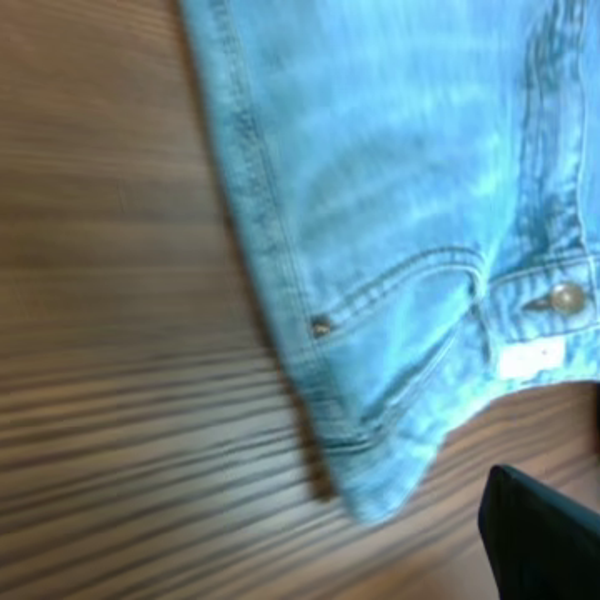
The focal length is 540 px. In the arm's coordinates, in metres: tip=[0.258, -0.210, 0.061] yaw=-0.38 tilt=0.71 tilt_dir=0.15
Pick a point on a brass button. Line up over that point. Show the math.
Brass button: pixel (565, 297)
Where the gripper would land: (63, 390)
Offset right in the picture ≈ 0.264 m
Offset up in the picture ≈ 0.015 m
Picture right, in the arm's axes = (cos(yaw), sin(yaw)) = (cos(-0.38), sin(-0.38)) = (0.929, -0.371)
Picture up, in the arm's axes = (-sin(yaw), cos(yaw)) = (0.371, 0.929)
Move = offset right × picture right + offset up × picture up = 0.264 × (0.929, -0.371) + 0.015 × (0.371, 0.929) = (0.251, -0.084) m
Target = tip + move = (0.258, -0.210) + (0.251, -0.084) = (0.509, -0.294) m
Distance to move = √(0.251² + (-0.084)²) = 0.265 m
Lined up already (within 0.02 m)? 0.265 ≥ 0.02, so no
